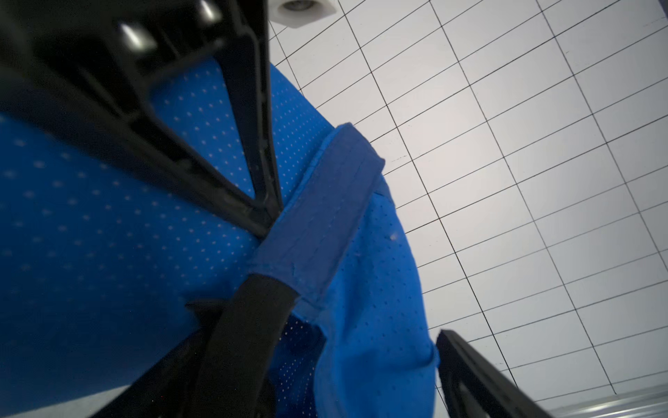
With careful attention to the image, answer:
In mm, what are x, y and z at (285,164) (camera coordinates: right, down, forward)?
(-17, -18, 99)

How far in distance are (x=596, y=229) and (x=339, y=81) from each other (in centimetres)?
59.2

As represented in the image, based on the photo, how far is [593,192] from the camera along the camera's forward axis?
0.447m

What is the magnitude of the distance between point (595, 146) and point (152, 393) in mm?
689

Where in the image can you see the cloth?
(89, 216)

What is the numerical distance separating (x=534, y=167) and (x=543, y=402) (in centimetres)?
45.4

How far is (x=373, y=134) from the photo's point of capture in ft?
1.763

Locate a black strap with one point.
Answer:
(246,344)

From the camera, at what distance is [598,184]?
444 millimetres

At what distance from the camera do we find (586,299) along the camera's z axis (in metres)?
0.466

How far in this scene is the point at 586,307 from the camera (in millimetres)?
466

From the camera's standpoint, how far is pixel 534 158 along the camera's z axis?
46.4cm

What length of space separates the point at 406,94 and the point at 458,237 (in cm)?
31.5

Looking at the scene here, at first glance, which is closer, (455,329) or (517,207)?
(517,207)

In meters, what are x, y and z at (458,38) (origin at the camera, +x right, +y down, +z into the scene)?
(0.276, -0.326, 0.479)

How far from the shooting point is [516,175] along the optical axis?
0.474m

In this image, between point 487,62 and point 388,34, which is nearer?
point 487,62

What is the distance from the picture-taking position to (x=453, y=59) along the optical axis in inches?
19.08
